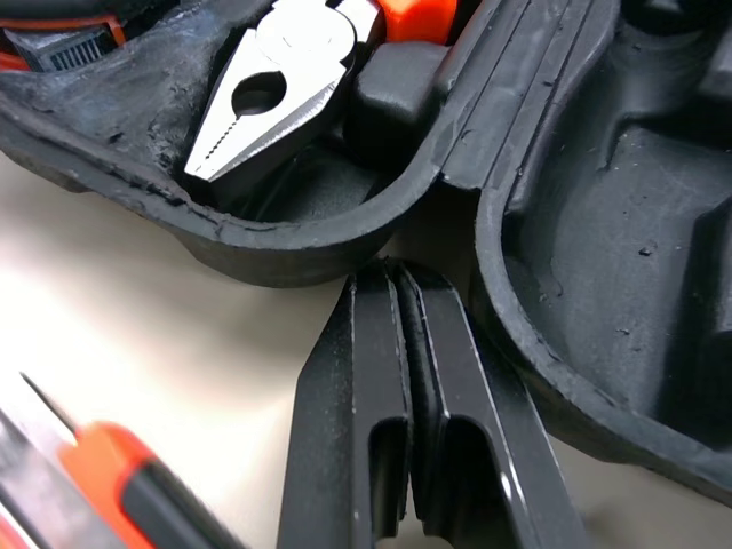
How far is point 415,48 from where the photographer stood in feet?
0.310

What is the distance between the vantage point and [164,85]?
3.32 inches

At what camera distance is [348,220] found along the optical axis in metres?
0.070

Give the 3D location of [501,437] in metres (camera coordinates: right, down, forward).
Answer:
(0.016, 0.020, 0.055)

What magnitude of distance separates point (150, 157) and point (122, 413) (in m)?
0.050

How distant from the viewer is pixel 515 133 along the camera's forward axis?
0.080 meters

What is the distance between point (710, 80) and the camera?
10.0cm

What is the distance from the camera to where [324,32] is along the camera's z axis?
0.089m

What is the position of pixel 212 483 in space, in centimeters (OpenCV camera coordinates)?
(-2.9, 3.9, 8.3)

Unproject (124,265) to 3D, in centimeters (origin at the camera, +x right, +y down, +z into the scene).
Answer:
(-5.4, -0.1, 10.0)

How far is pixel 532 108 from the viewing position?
0.083 metres

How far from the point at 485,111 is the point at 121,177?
0.208 feet

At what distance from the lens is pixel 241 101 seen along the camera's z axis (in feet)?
0.275

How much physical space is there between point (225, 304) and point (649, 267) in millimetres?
91

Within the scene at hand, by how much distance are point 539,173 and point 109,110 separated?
79 millimetres

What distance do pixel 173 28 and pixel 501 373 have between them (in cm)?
9.0

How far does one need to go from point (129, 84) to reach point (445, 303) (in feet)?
0.233

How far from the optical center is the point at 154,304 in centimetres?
9.7
